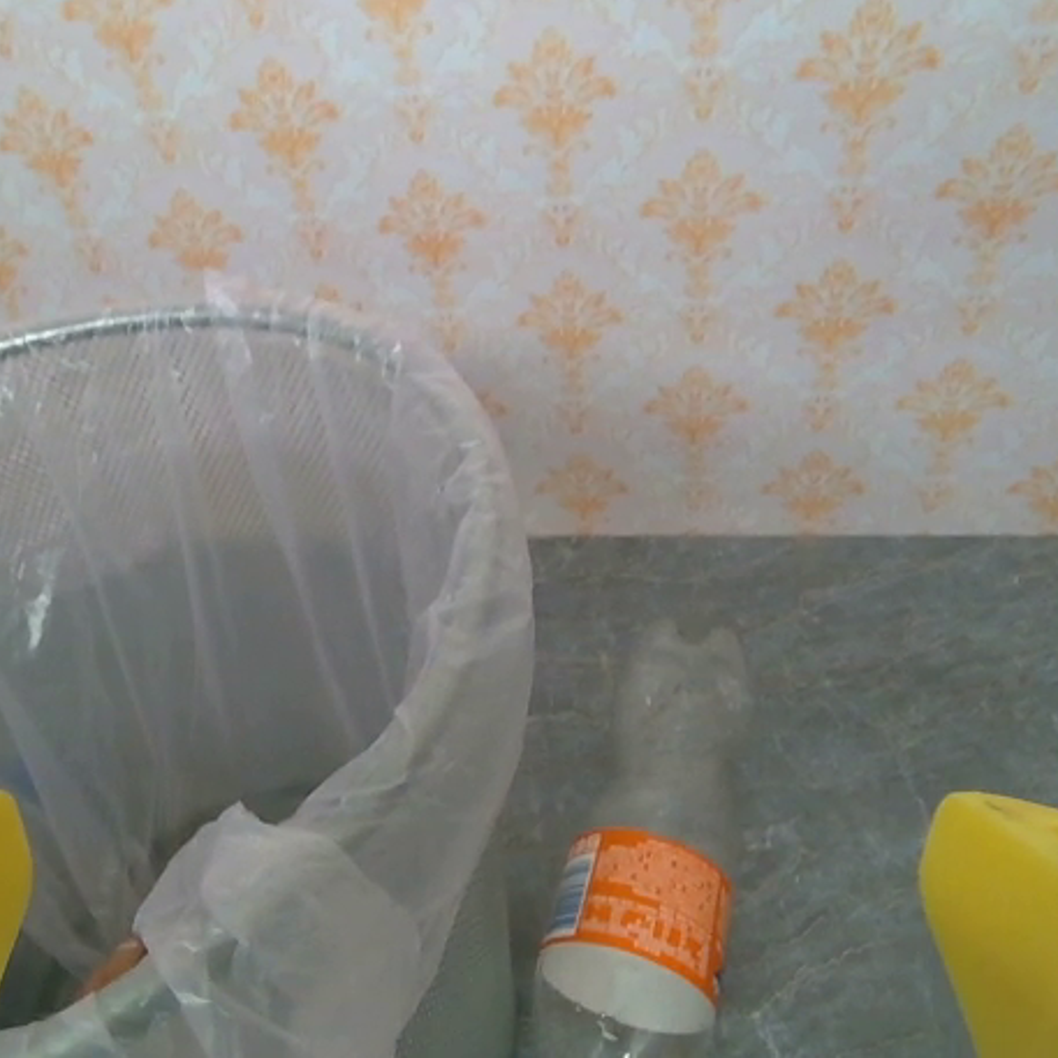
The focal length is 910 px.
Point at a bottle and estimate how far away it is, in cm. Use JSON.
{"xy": [635, 936], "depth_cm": 33.5}
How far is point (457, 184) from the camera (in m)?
0.478
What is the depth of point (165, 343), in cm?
31.8
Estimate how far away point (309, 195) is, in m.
0.497
